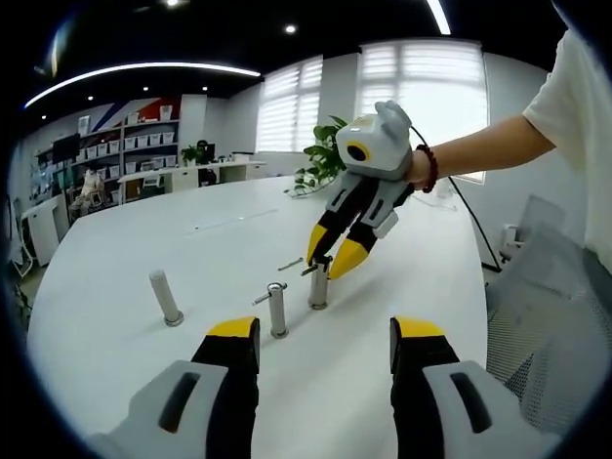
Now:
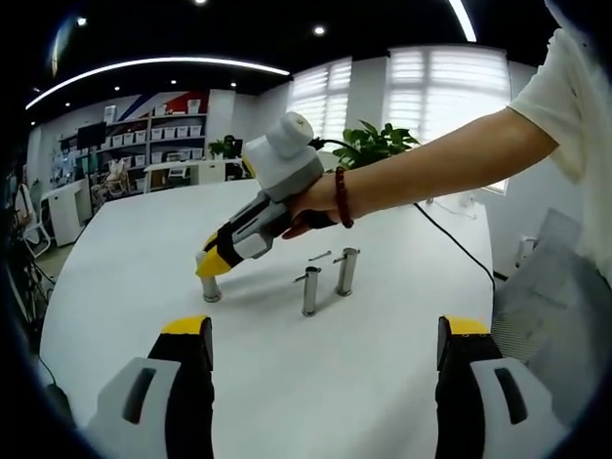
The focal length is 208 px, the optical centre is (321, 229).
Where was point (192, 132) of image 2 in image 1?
[165, 139]
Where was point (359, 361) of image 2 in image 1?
[342, 388]
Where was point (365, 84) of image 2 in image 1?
[337, 81]
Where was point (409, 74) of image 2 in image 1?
[381, 69]
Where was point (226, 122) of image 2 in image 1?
[198, 127]
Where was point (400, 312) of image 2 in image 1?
[385, 324]
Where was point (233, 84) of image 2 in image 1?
[205, 88]
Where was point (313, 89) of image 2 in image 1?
[284, 89]
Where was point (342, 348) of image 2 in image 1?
[320, 373]
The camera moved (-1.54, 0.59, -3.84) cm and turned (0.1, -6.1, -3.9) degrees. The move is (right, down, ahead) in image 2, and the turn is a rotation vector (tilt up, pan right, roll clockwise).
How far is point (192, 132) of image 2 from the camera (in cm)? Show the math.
Same point in image 1: (165, 139)
Lens distortion: too large to triangulate
Depth by eye: about 395.9 cm
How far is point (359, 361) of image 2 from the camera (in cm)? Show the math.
Same point in image 1: (342, 388)
Lens distortion: too large to triangulate
Depth by eye: about 17.7 cm
